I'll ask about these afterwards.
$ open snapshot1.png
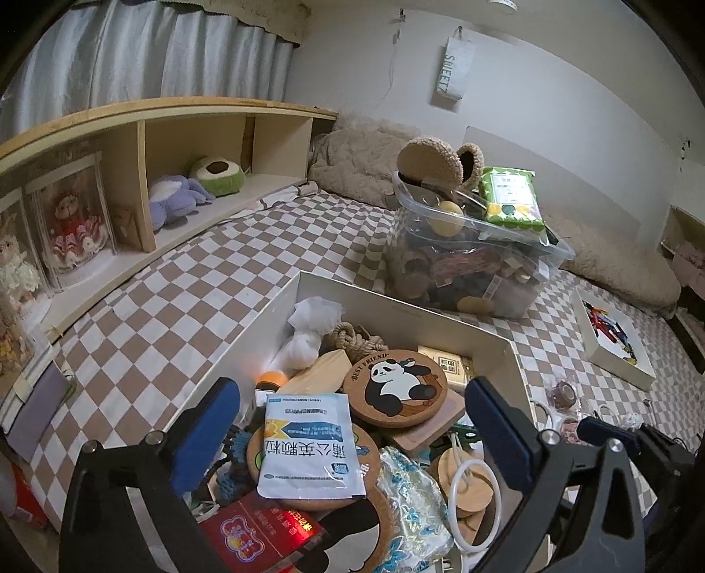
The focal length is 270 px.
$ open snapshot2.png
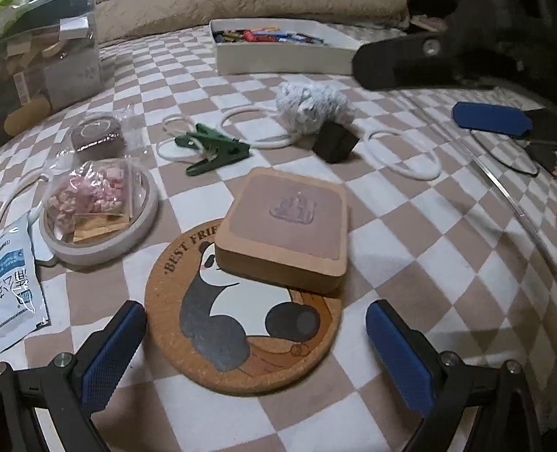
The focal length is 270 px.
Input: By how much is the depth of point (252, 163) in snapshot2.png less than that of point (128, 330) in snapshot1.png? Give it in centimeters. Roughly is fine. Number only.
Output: 8
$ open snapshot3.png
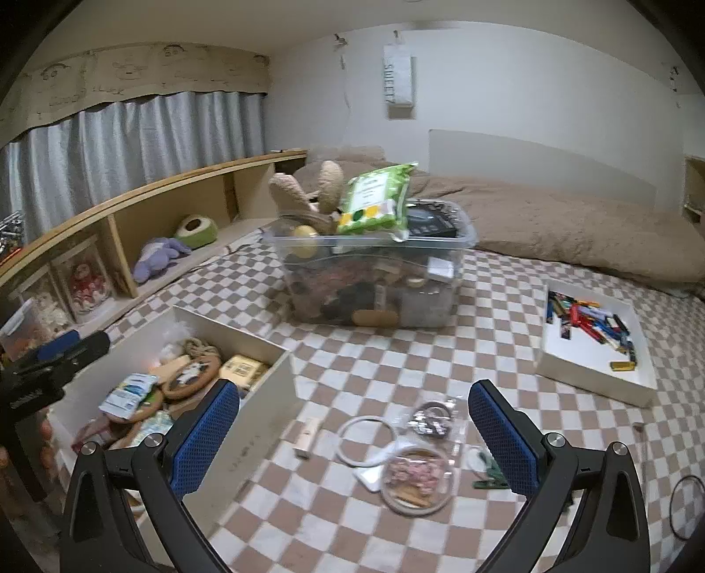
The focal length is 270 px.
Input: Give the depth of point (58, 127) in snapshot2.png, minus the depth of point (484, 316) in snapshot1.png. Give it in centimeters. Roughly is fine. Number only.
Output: -28
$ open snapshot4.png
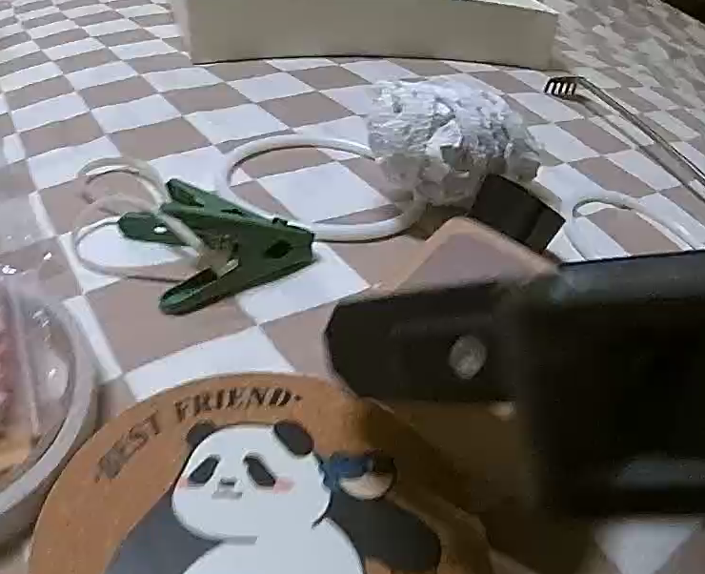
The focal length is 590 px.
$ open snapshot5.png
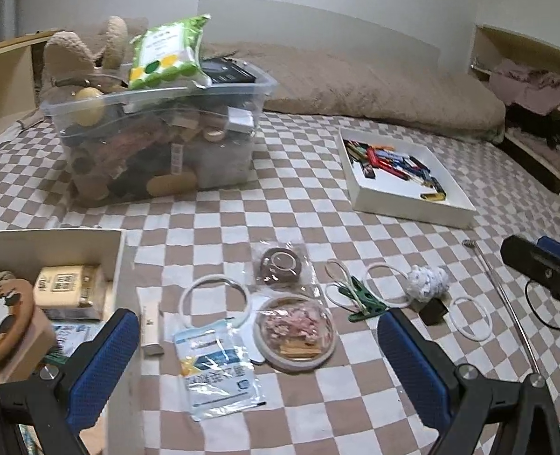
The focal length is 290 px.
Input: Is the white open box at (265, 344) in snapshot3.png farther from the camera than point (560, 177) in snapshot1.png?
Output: no
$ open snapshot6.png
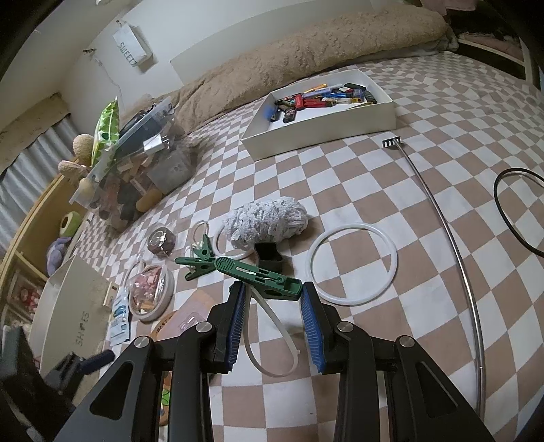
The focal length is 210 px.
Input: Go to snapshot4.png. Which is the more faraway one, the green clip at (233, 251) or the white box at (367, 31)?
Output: white box
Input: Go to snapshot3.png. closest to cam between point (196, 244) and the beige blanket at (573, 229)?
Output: beige blanket at (573, 229)
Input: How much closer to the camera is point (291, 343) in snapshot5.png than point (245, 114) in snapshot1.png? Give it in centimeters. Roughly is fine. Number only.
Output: 28
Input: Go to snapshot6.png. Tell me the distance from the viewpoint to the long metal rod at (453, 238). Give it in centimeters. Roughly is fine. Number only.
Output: 13
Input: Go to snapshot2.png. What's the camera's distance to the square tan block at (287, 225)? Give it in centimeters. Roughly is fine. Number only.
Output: 13
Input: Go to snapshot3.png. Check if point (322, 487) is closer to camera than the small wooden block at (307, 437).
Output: yes
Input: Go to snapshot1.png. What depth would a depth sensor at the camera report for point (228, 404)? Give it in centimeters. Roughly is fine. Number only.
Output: 10
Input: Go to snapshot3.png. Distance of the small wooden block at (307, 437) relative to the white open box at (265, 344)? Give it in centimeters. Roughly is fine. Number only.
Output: 13
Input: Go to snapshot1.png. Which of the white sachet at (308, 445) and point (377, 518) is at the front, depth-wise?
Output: point (377, 518)
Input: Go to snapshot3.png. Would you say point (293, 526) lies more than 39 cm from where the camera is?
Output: no
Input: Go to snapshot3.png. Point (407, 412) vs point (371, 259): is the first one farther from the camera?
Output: no
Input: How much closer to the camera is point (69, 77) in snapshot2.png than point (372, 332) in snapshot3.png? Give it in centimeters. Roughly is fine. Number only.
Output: 26
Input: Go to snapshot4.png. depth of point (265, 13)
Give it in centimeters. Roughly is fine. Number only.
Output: 34
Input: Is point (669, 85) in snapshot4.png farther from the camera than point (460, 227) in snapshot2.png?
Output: yes
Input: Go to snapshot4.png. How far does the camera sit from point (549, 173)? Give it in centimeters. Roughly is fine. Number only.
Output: 27
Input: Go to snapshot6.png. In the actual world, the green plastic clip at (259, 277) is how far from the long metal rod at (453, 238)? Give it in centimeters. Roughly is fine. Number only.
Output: 16
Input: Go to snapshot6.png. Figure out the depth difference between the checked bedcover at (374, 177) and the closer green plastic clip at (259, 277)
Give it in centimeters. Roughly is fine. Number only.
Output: 11
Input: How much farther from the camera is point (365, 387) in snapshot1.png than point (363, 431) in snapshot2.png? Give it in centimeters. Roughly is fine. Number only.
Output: 15
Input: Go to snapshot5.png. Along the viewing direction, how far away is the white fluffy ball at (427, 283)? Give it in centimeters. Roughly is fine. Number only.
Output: 32
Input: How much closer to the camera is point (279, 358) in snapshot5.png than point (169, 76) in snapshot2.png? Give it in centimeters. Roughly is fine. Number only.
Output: 8
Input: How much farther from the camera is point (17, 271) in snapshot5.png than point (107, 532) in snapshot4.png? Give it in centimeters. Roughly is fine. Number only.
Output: 10
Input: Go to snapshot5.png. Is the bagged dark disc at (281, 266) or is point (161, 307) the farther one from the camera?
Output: bagged dark disc at (281, 266)
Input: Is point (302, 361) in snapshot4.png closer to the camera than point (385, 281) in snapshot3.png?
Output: yes
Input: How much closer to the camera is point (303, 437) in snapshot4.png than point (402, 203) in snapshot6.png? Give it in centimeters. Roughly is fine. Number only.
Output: 6
